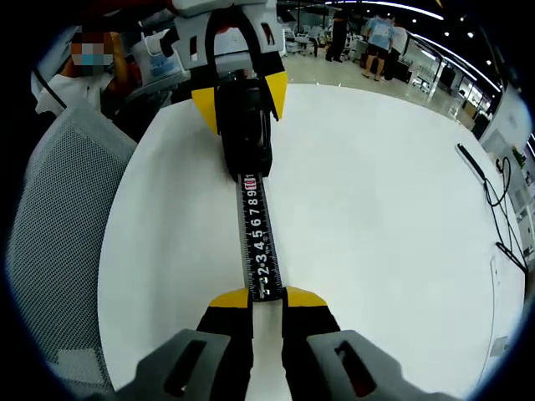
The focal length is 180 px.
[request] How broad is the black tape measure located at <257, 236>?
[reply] 1.0 inches
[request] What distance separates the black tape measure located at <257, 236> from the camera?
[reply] 5.5 inches
